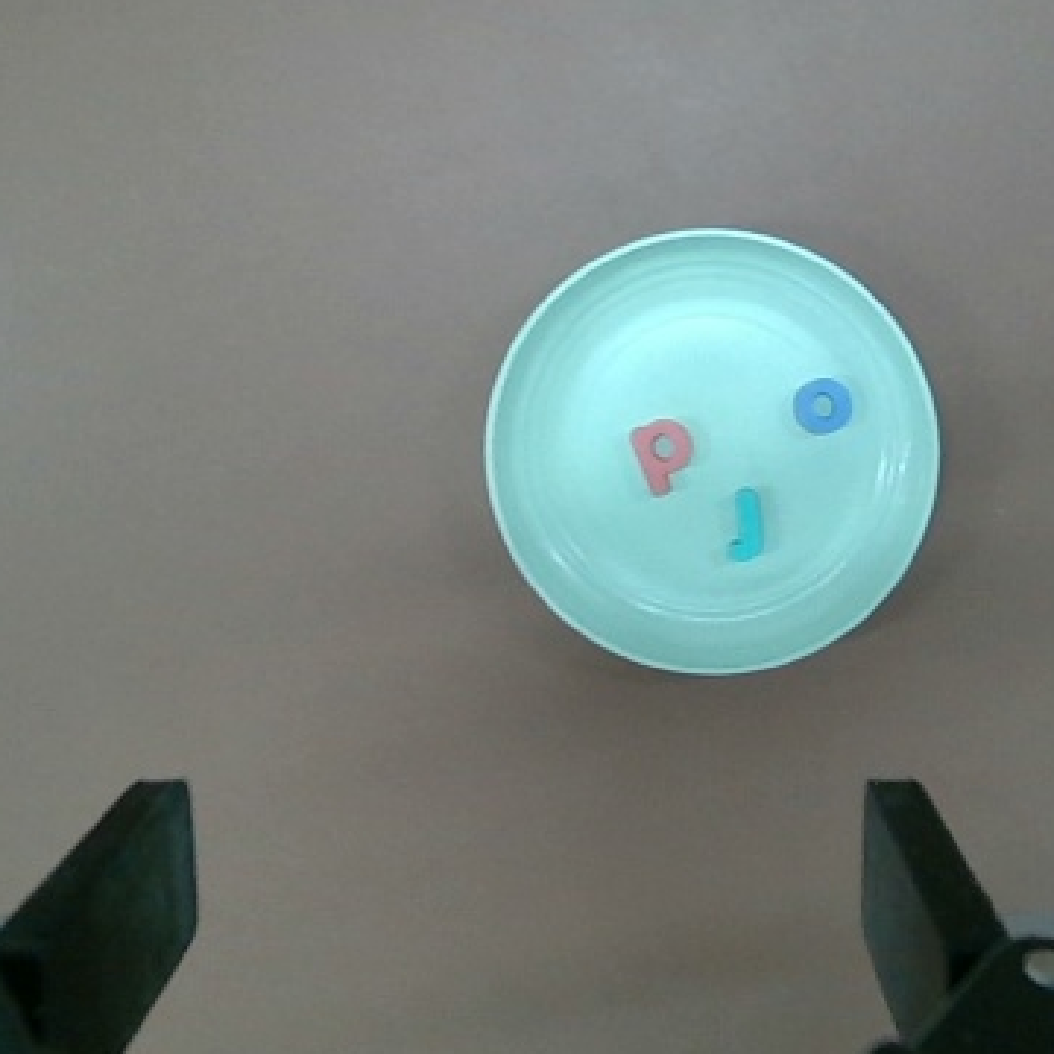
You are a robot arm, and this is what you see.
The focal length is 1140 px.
Input: Teleop here, how wide is the pale mint-green round plate so I can set the jaws? No need to be exact.
Output: ~19 cm
